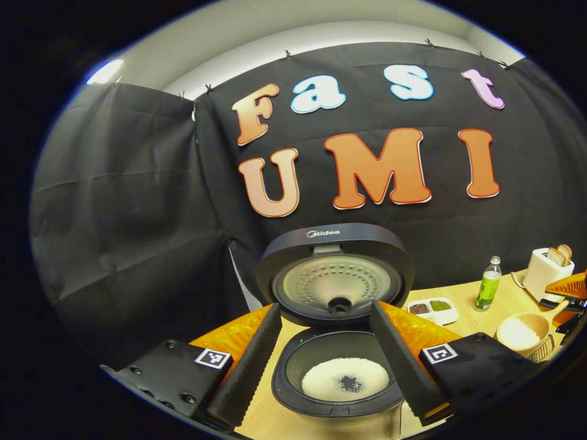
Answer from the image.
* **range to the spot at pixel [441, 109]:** 44.5 centimeters
